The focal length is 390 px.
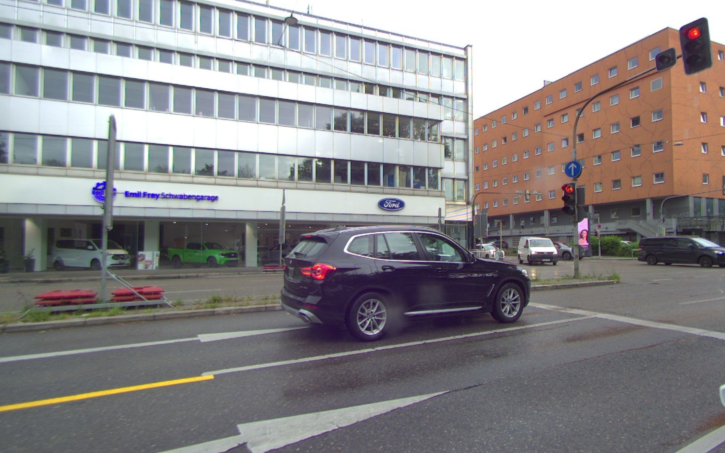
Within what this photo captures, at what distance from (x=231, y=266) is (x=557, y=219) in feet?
204

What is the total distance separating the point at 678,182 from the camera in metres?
50.7

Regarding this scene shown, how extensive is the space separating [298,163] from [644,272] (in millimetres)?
20953

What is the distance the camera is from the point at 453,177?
34909 mm

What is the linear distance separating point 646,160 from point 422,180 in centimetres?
3997

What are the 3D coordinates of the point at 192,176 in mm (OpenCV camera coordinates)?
(-10091, -2827, 23263)

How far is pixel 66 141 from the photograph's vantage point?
21173 millimetres

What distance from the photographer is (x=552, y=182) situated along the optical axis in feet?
218

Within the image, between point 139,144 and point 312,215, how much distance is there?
11623 mm

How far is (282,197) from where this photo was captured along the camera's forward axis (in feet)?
82.6

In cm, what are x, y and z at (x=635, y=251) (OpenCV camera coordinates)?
(1917, 167, 2768)

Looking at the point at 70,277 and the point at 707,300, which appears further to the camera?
the point at 70,277

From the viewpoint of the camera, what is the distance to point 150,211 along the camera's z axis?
22389 mm

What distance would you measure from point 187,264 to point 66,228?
58.8 ft

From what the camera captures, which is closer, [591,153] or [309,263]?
[309,263]

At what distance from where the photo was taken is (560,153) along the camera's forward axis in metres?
65.2

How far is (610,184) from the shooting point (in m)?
57.4

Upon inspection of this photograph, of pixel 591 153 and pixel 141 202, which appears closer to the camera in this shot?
pixel 141 202

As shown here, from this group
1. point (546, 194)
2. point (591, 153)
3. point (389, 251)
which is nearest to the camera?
point (389, 251)

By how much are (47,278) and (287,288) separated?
17518mm

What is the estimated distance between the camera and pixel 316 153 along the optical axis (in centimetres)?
2622

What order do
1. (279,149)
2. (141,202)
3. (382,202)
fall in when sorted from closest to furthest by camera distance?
(141,202), (279,149), (382,202)

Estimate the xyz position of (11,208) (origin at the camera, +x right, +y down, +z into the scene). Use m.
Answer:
(-18.03, -0.90, 20.00)
